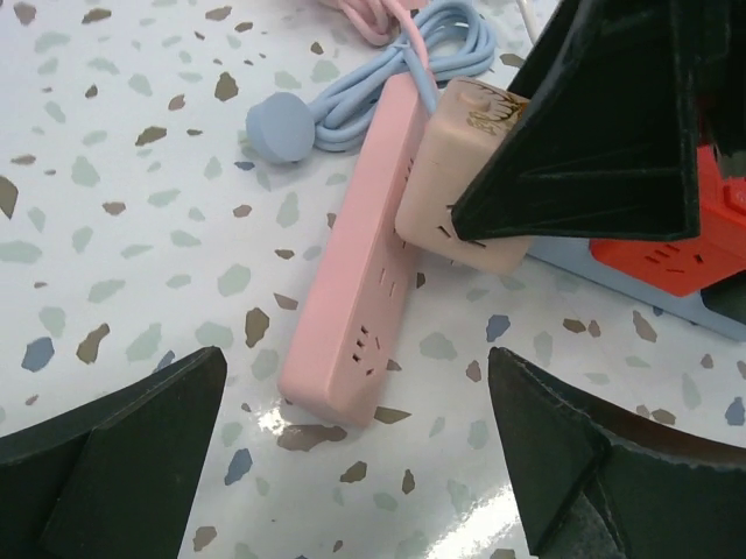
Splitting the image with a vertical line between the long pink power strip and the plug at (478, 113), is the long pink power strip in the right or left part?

left

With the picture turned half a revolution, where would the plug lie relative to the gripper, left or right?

left

